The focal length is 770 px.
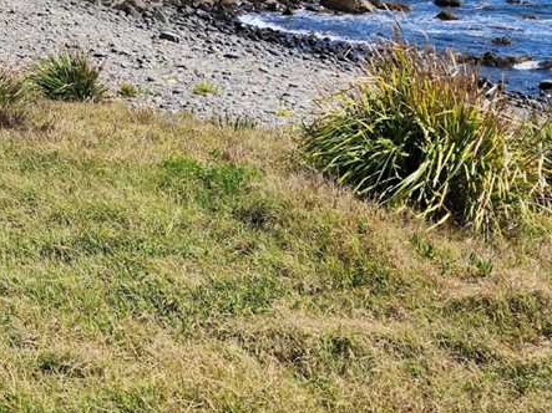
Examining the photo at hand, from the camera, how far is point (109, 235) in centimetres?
531

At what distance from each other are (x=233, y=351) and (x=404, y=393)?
880 millimetres

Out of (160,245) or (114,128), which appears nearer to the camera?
(160,245)

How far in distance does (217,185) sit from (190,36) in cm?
1524

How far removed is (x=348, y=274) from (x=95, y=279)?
1.61 m

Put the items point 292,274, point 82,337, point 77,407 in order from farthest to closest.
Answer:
point 292,274 > point 82,337 > point 77,407

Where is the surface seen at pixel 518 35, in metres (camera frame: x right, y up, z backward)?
(8.38, 5.92, -26.37)

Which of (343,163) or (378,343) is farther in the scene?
(343,163)

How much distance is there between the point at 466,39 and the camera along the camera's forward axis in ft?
83.9

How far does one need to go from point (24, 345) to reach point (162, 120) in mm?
5268

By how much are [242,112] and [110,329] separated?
324 inches

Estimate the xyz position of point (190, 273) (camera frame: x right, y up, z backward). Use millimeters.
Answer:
(-548, -421, -4901)

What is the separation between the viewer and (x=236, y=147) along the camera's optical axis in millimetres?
7625

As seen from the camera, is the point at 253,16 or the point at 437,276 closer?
the point at 437,276

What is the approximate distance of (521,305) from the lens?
4.74 m

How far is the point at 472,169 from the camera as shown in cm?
644

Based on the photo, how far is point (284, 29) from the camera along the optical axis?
25977 mm

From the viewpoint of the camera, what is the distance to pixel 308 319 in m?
4.43

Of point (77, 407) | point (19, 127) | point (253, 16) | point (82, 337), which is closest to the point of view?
point (77, 407)

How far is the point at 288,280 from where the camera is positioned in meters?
4.90

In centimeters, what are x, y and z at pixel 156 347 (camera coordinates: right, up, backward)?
(-62, -73, -403)

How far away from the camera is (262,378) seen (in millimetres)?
3769

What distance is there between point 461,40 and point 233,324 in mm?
22843
